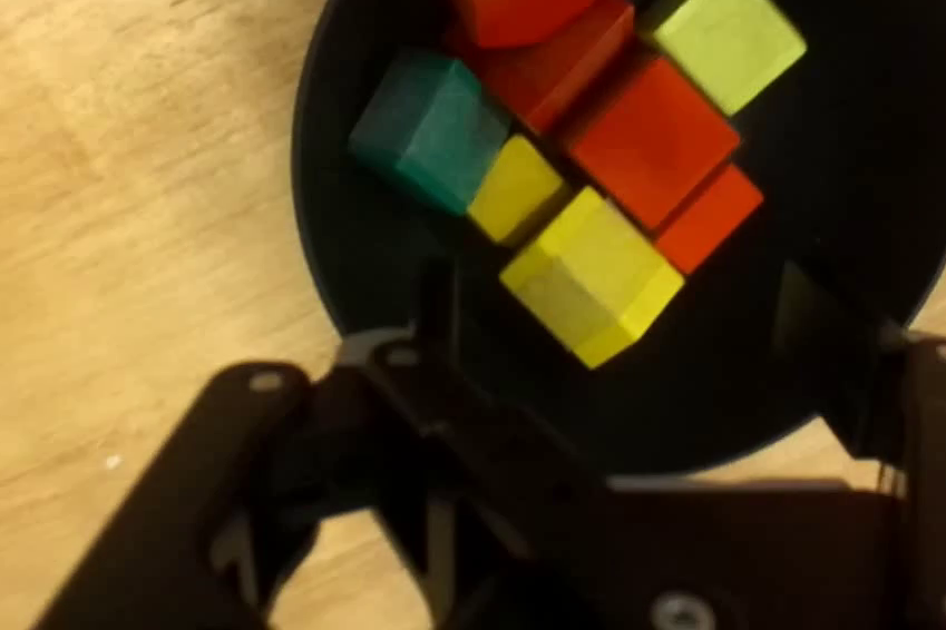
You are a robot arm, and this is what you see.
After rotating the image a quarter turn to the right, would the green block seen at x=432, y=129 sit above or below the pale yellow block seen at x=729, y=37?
Above.
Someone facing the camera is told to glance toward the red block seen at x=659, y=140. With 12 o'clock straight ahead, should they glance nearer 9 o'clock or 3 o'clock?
9 o'clock.
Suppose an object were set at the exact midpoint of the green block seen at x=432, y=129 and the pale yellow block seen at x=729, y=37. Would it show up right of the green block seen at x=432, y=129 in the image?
Yes.
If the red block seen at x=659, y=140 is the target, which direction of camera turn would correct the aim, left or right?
Right.
